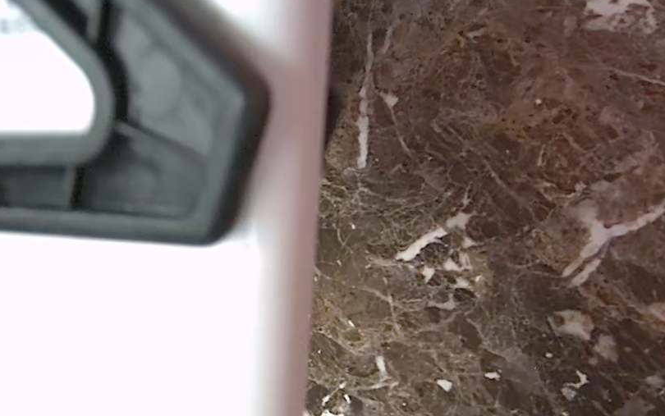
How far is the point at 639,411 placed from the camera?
0.252 m

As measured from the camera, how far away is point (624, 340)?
266 mm

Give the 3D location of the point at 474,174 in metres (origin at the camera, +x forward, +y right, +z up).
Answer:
(0.311, 0.066, 0.012)

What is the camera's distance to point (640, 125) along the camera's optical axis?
12.22 inches

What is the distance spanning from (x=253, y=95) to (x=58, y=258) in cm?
3.1

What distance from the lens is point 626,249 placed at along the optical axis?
28.4 centimetres

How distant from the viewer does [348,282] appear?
29.2 centimetres

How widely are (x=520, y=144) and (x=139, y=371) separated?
281mm

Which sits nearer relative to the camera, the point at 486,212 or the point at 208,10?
the point at 208,10

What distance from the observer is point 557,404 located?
256 mm

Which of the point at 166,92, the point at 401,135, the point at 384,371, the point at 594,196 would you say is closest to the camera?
the point at 166,92

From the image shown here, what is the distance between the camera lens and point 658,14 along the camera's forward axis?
337 mm

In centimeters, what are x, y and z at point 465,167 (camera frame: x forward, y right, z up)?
(31.3, 6.2, 1.6)

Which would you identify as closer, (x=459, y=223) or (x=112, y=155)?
(x=112, y=155)

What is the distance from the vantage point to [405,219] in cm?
30.4

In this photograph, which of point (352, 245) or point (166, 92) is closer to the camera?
point (166, 92)

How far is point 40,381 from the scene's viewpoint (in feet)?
0.208

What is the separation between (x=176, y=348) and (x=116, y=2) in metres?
0.032

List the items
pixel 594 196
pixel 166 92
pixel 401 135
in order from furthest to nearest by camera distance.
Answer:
pixel 401 135
pixel 594 196
pixel 166 92

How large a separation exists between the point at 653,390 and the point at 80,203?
26.4 centimetres

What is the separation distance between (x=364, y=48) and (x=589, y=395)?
210 millimetres

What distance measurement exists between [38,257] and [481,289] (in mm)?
246

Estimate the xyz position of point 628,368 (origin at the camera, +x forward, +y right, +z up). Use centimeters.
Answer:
(26.0, 12.0, -6.6)
